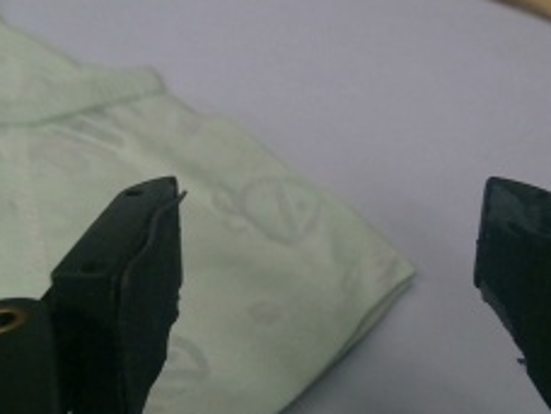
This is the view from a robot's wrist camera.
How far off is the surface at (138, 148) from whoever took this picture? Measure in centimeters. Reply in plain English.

It's roughly 16.7 cm from the lens.

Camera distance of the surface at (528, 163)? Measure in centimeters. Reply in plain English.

Approximately 16.6 cm.

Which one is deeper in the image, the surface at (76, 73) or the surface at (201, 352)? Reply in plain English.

That would be the surface at (76, 73).

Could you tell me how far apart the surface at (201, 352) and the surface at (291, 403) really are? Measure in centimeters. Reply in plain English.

It comes to 2.6 cm.

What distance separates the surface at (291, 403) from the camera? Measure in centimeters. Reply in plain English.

Around 12.9 cm.

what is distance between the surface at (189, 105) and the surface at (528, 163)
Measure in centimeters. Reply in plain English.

11.2 cm

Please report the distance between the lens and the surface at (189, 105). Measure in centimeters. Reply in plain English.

17.6 cm or so.

